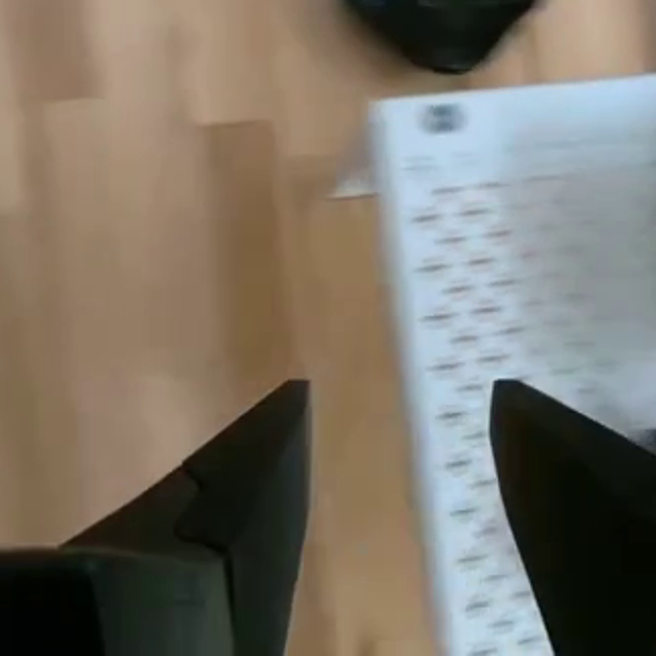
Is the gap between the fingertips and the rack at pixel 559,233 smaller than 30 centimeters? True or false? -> True.
